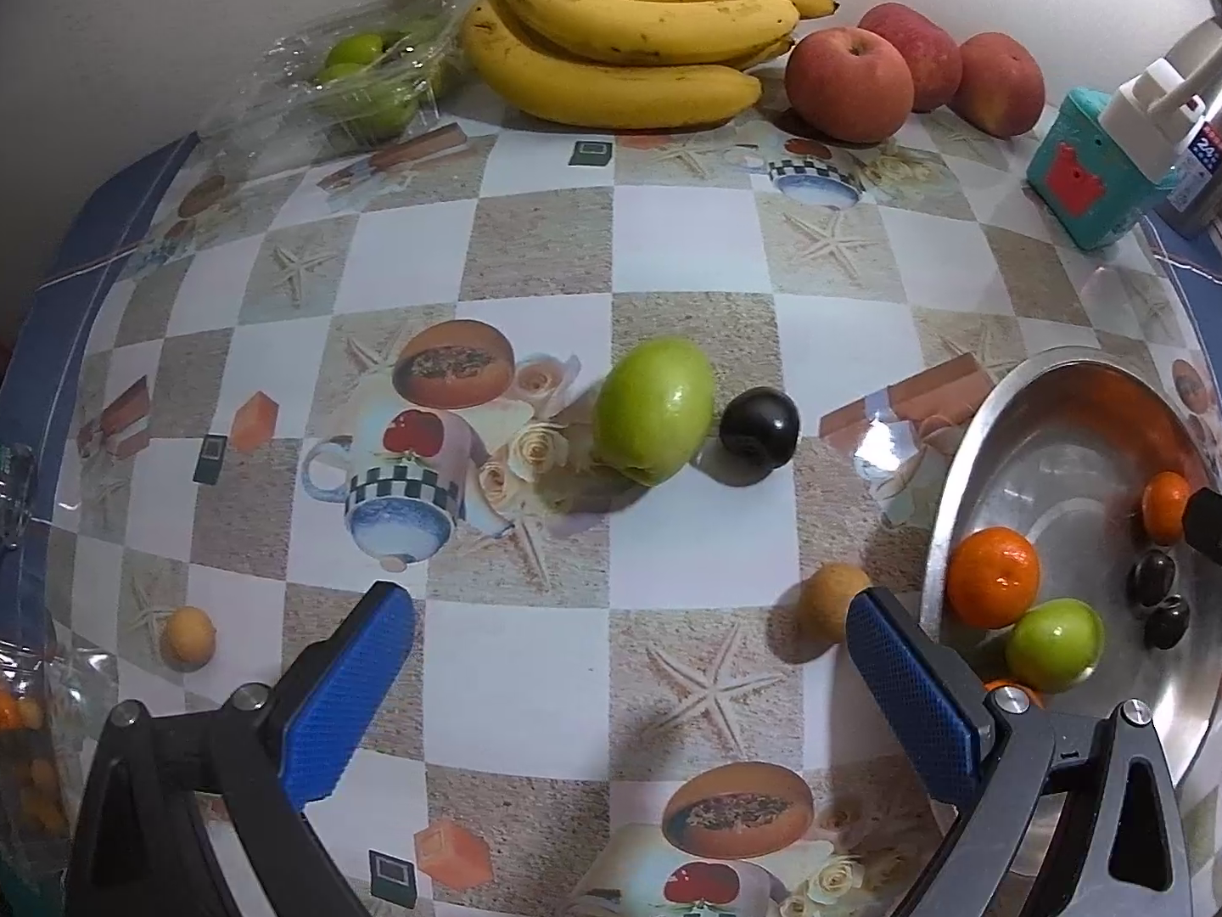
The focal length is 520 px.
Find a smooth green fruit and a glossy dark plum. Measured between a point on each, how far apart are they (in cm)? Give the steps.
Smooth green fruit: pixel (653, 407), depth ≈ 15.8 cm
Glossy dark plum: pixel (760, 424), depth ≈ 16.9 cm
Gap in the image plane ≈ 3.7 cm
Depth gap = 16.9 − 15.8 = 1.1 cm
Total distance = √(gap in the image plane² + depth gap²) = √(3.7² + 1.1²) = 3.9 cm
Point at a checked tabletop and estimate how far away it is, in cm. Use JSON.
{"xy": [683, 261], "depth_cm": 21.4}
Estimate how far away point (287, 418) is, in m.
0.20
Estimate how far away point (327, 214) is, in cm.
23.8
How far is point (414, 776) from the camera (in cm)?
14.9
